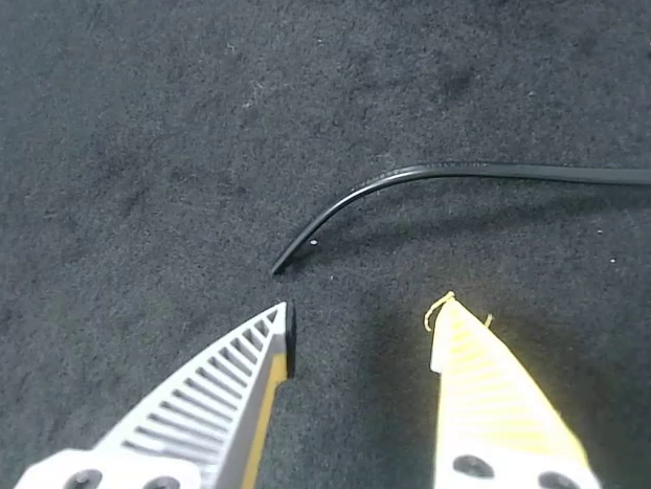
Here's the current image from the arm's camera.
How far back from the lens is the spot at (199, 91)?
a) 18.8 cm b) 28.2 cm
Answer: a
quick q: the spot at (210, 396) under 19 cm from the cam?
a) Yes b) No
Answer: a
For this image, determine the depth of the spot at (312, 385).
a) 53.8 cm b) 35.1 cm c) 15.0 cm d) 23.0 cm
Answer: c
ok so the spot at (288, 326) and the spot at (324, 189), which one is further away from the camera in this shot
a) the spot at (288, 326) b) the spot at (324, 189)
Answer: b
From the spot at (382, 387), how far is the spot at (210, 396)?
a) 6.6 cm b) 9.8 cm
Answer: a
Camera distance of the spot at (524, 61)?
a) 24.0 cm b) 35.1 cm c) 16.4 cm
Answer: c
